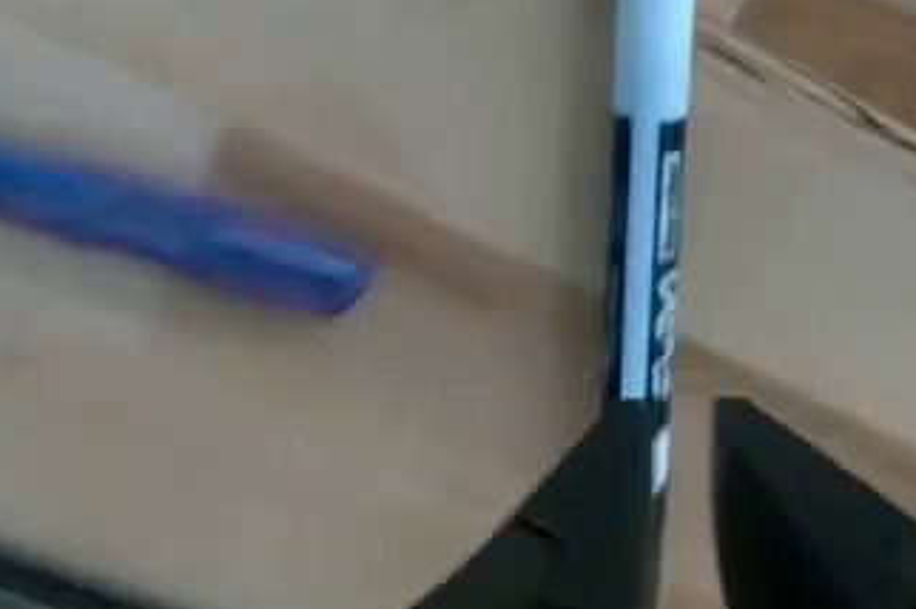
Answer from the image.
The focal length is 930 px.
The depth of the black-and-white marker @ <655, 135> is 122 millimeters.
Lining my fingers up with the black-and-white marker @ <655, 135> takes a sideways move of 3 millimeters to the left.
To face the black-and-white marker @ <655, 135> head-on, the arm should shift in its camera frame up.
